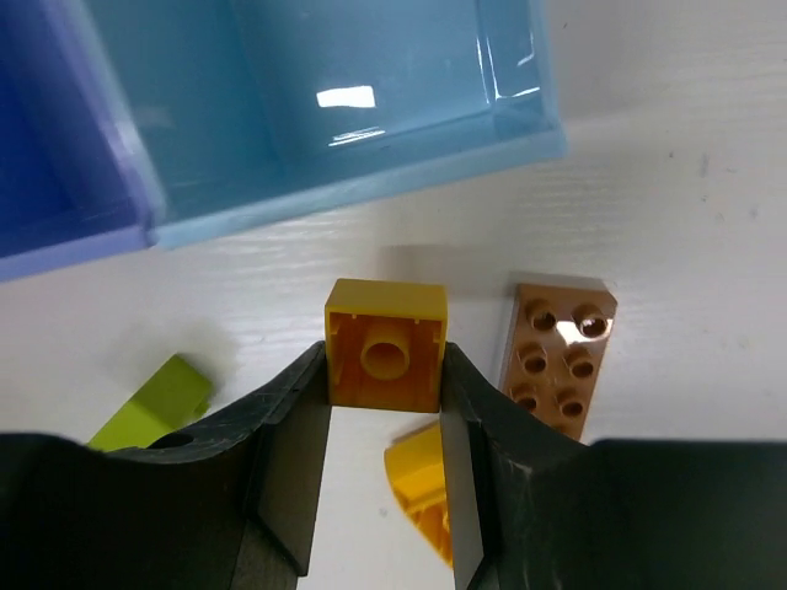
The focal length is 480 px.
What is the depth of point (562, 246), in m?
0.158
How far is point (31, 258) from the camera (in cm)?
9.0
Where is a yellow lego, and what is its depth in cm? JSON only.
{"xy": [384, 344], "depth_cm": 13.3}
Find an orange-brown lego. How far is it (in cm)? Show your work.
Location: (560, 357)
Endpoints: (506, 344), (600, 363)
Size in the image = sqrt((600 - 506)^2 + (363 - 344)^2) = 96 px
Actual size ≈ 3.1 cm
Depth = focal length * actual size / size in the image = 480 * 3.1 / 96 = 15.5 cm
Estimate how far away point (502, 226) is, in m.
0.157
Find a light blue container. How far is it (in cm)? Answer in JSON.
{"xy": [369, 172], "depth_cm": 8.2}
